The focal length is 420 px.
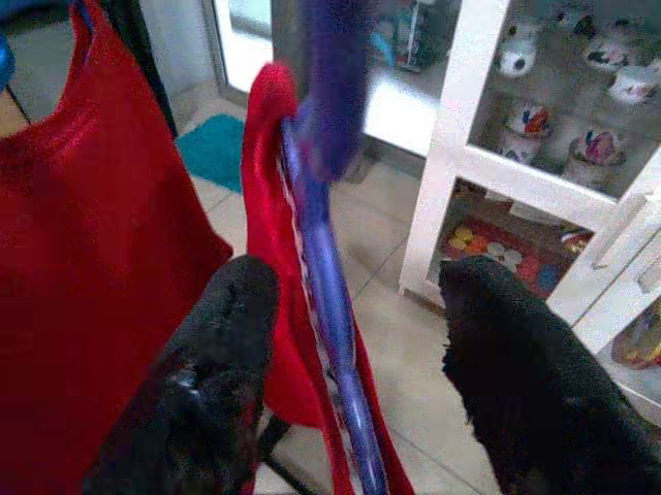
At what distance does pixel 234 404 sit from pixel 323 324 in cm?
4.9

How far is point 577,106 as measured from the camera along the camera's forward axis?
0.67 metres

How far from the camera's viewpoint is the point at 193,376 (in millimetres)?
63

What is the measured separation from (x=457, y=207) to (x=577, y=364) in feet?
2.63

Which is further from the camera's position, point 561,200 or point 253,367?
point 561,200

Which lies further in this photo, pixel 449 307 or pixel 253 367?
pixel 449 307

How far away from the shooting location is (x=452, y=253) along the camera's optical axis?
38.97 inches

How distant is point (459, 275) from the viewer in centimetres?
9.4

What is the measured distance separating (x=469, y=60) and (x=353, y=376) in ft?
2.01

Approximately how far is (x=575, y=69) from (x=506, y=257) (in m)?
0.42

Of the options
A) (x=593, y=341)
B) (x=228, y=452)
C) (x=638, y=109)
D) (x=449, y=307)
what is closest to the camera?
(x=228, y=452)

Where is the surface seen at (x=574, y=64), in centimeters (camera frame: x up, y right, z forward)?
(27.9, 38.0, 65.1)

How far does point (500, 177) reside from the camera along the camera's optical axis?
2.290 feet

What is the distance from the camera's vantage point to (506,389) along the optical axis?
2.82 inches

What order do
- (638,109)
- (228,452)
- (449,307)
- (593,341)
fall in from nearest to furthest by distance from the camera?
(228,452)
(449,307)
(638,109)
(593,341)

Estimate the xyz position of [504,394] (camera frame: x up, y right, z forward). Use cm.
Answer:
(-2.7, 3.0, 7.2)

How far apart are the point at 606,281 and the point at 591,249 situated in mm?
68

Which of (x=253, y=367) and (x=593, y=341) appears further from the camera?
(x=593, y=341)

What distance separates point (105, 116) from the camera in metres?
0.23

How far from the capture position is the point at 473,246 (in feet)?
3.21

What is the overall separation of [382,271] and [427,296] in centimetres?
16.5

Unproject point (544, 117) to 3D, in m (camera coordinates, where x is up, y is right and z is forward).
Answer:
(0.225, 0.382, 0.747)

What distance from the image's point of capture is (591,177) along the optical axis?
71.8 cm
